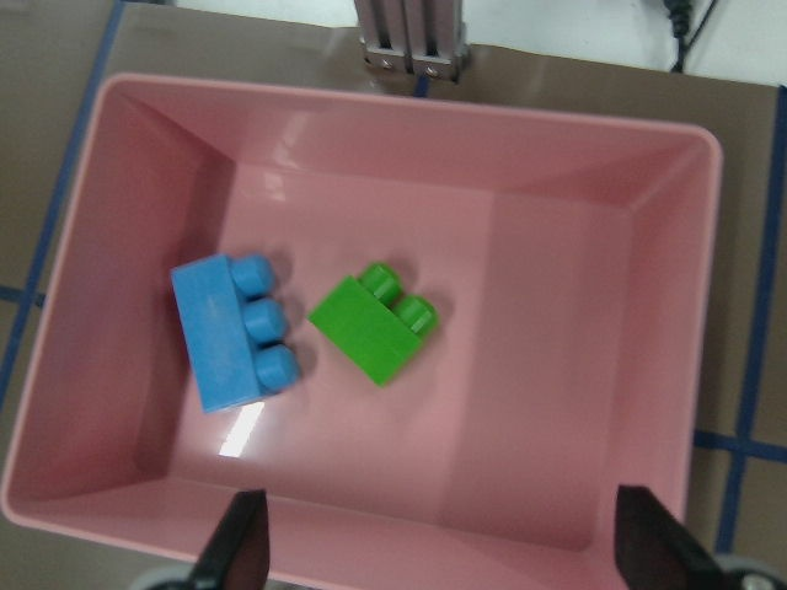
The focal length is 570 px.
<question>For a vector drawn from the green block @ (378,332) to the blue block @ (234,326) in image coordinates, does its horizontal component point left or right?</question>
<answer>left</answer>
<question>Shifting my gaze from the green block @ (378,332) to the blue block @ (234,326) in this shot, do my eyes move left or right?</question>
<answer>left</answer>
